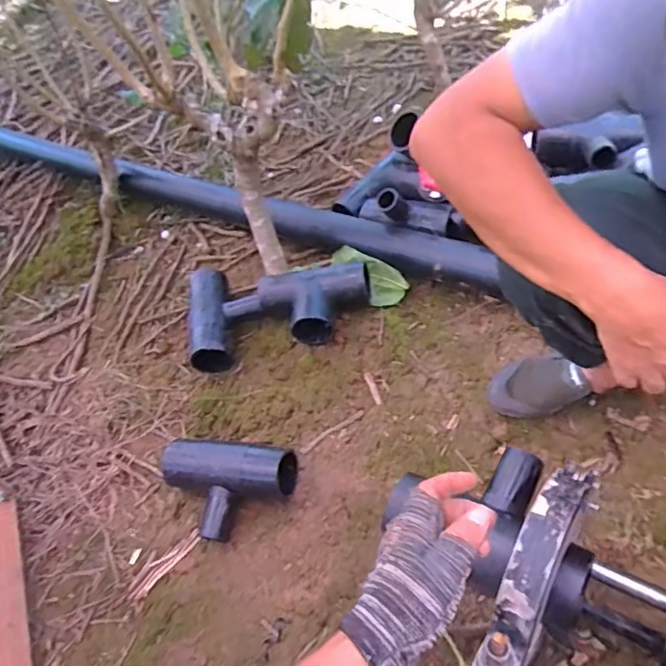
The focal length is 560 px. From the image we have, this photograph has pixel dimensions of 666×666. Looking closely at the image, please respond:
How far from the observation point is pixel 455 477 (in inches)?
18.08

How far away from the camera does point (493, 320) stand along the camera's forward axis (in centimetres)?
111.8

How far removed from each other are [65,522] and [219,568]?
0.335 m

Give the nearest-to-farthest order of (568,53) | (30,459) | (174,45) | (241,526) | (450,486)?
(450,486)
(568,53)
(241,526)
(30,459)
(174,45)

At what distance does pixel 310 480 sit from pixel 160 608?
0.315 m

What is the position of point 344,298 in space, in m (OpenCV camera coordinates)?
(0.023, -0.070, 1.144)

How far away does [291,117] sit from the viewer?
1845mm

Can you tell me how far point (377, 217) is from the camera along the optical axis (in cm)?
129.3

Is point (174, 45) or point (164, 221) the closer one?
point (164, 221)

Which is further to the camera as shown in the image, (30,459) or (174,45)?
(174,45)

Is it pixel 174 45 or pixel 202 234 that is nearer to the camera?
pixel 202 234

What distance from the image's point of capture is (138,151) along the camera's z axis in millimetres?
2165

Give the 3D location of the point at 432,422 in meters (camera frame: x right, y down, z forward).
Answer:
(0.181, 0.162, 1.014)

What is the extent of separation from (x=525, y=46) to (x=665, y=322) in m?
0.286

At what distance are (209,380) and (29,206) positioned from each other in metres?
1.335

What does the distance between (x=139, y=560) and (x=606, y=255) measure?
87.3 cm

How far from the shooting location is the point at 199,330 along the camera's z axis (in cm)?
116.8

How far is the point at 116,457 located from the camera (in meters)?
1.101

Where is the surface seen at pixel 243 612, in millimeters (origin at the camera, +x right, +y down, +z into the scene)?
(-138, 432, 862)

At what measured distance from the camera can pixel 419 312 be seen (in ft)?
3.894

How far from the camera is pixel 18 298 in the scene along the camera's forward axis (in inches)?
61.22

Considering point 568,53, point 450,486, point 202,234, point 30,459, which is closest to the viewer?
point 450,486

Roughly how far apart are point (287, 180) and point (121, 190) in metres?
0.509
